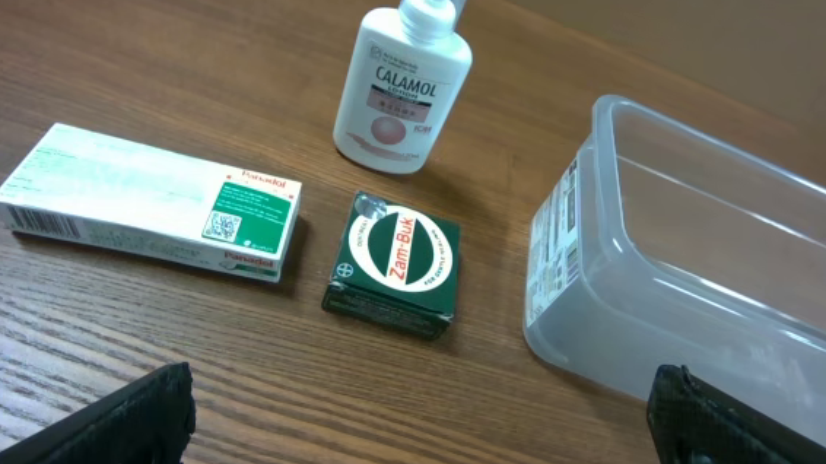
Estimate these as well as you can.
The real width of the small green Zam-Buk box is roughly 2.4 inches.
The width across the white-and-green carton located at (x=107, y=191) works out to 2.0 inches.
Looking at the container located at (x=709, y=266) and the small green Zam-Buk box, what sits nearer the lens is the small green Zam-Buk box.
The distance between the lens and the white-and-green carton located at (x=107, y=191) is 8.2 inches.
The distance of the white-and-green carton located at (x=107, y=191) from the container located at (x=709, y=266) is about 14.5 inches.
